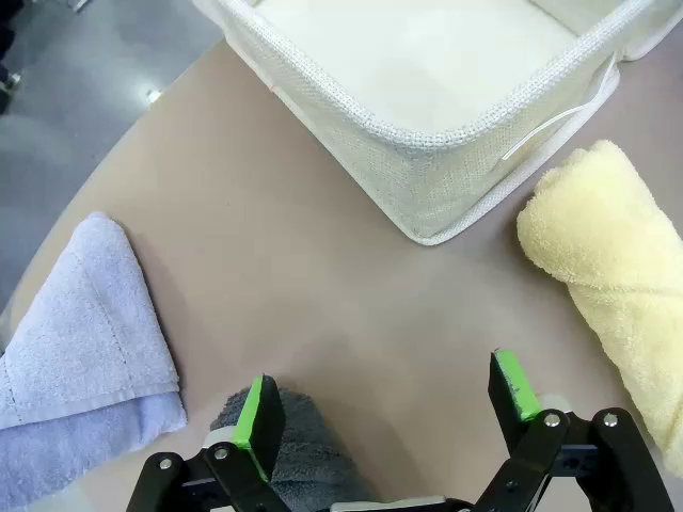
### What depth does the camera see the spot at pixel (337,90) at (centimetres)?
11.7 cm

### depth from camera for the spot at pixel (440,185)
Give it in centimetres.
14.9 cm

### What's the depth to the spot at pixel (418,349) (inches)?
9.3 in

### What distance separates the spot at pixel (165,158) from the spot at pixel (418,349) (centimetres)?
25.3 cm

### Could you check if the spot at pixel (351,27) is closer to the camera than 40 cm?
Yes

